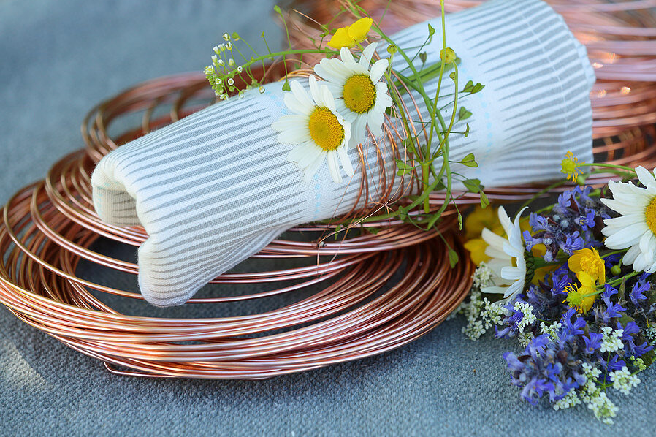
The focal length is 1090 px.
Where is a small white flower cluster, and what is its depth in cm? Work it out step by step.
Location: (599, 392)
Edges: (555, 410), (643, 364)
Apparent size = √((643 - 555)² + (410 - 364)²) = 99 px
Physical size ≈ 3.2 cm
Distance from the camera = focal length · physical size / apparent size = 1090 · 3.2 / 99 = 35.2 cm
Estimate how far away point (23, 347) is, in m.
0.398
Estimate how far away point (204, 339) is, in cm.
36.8
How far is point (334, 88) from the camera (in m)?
0.352
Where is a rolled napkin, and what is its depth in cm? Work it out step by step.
Location: (268, 194)
Edges: (107, 221), (589, 64)
Apparent size = √((589 - 107)² + (221 - 64)²) = 507 px
Physical size ≈ 17.4 cm
Distance from the camera = focal length · physical size / apparent size = 1090 · 17.4 / 507 = 37.4 cm
